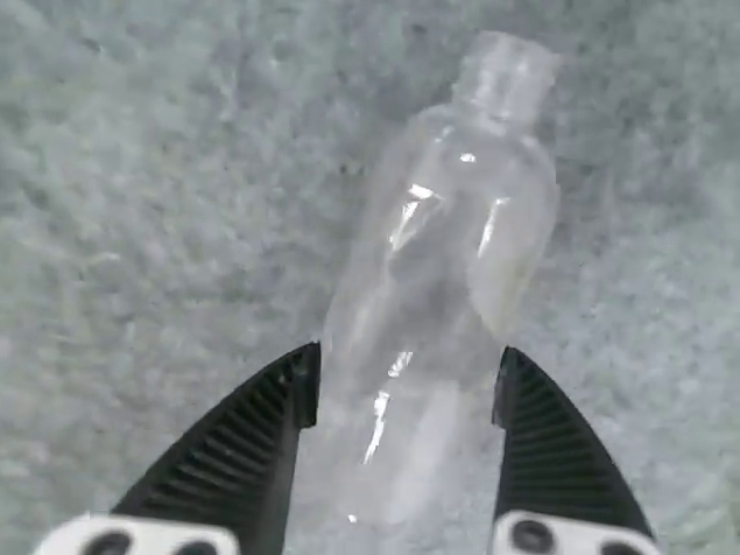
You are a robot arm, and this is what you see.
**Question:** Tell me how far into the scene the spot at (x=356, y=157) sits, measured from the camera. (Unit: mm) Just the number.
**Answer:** 137

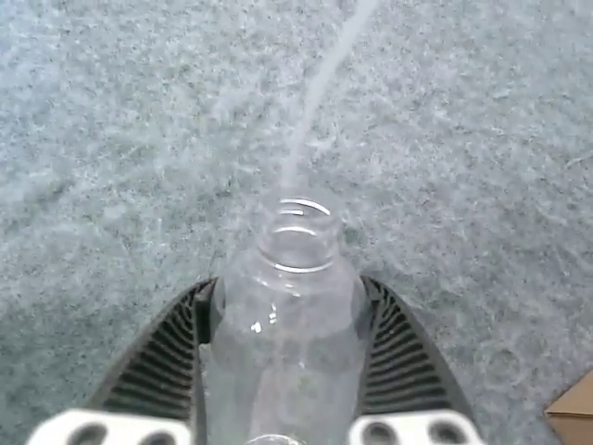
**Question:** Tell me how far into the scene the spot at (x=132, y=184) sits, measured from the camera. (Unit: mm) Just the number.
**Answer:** 212

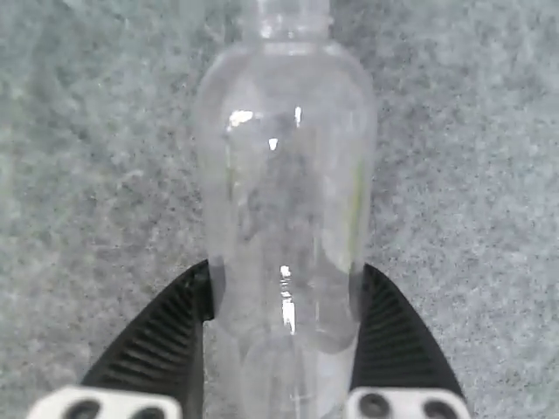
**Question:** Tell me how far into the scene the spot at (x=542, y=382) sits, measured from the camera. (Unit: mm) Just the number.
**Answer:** 179

